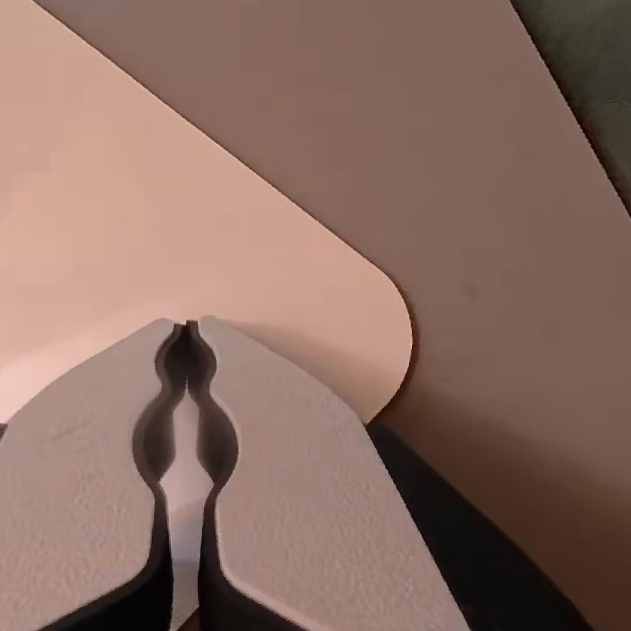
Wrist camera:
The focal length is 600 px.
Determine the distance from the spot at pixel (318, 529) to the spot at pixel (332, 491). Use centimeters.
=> 0.7 centimeters.
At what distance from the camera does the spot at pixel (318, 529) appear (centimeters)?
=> 7.8 centimeters.
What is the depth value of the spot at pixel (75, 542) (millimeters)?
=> 69 millimeters.
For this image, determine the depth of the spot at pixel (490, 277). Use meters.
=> 0.149 meters.
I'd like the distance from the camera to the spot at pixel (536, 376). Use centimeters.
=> 14.4 centimeters.
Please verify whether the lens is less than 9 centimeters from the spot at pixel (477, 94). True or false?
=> False.
